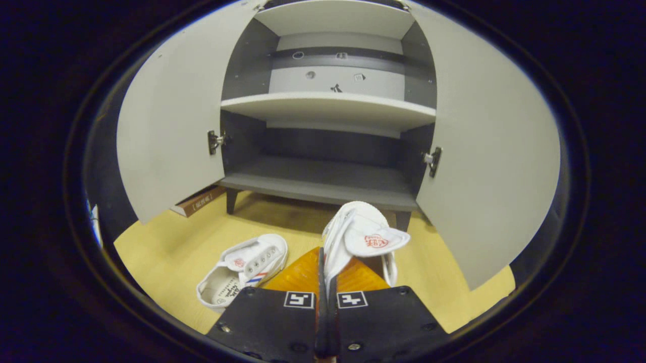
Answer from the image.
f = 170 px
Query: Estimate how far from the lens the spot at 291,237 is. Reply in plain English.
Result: The camera sees the spot at 291,237 at a depth of 14 inches.
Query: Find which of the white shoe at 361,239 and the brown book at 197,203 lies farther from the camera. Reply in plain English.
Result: Between the brown book at 197,203 and the white shoe at 361,239, the one that lies farther from the camera is the brown book.
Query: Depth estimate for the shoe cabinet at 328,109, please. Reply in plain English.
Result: The distance between the lens and the shoe cabinet at 328,109 is 12 inches.
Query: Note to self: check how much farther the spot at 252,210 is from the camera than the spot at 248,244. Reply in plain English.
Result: The spot at 252,210 is farther from the camera than the spot at 248,244 by 8 inches.
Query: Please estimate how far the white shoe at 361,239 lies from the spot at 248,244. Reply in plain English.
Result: The segment joining the white shoe at 361,239 and the spot at 248,244 has a length of 8 inches.
